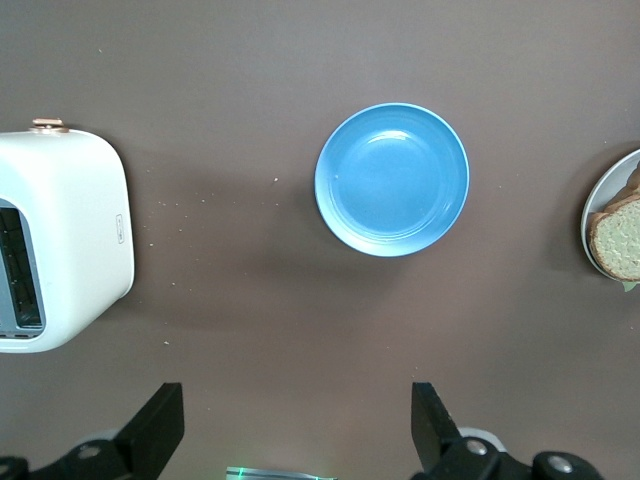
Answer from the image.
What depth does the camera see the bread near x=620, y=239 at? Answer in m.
0.521m
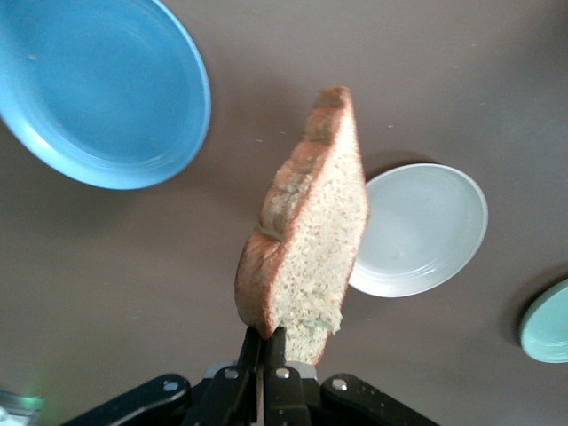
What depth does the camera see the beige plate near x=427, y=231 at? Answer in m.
0.451m
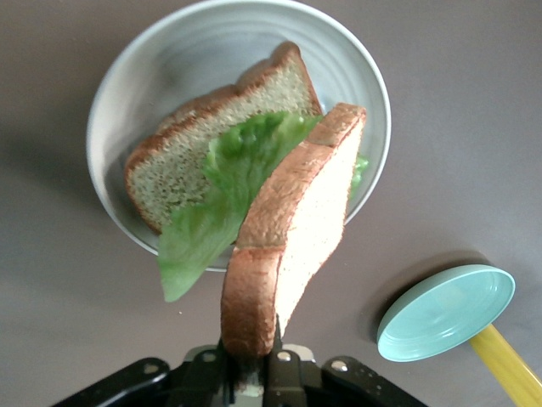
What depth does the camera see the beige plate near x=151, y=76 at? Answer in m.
0.186m
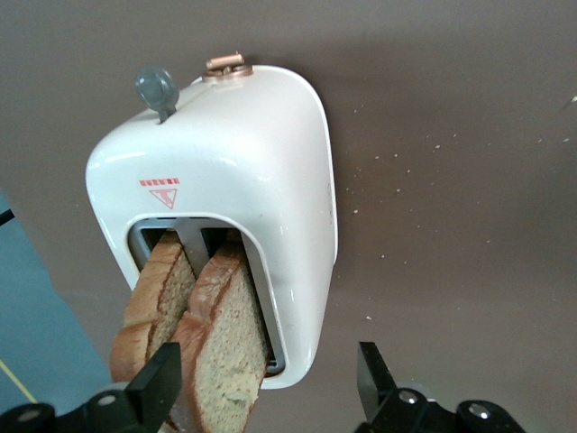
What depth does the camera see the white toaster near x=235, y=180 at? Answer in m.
0.178m
